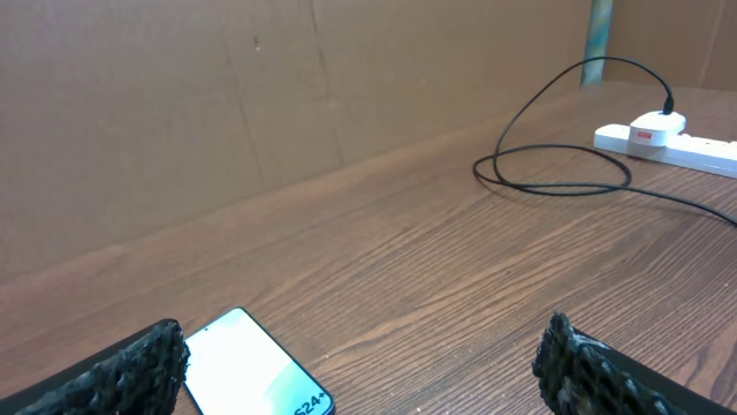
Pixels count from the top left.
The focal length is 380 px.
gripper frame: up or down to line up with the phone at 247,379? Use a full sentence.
For pointing at the phone at 247,379, the required vertical shift in the gripper's frame is down.
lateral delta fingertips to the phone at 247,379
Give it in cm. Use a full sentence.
Relative to the jaws, the side-to-side position of the phone at 247,379 is 9.6 cm to the left.
